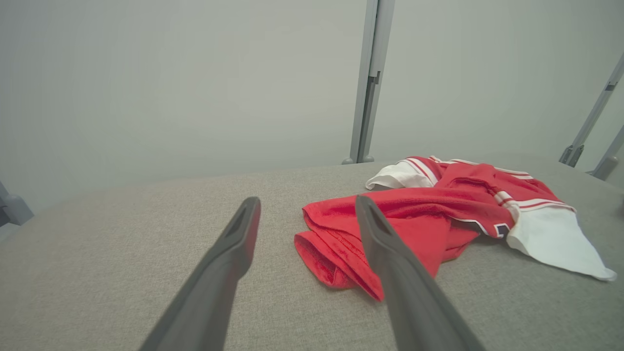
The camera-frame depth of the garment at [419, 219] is 0.260 metres.
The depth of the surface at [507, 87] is 0.771 metres.
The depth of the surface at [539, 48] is 0.720 metres.
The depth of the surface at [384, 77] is 0.681 metres.
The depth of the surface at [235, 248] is 0.075 metres.
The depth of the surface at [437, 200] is 0.268 metres.
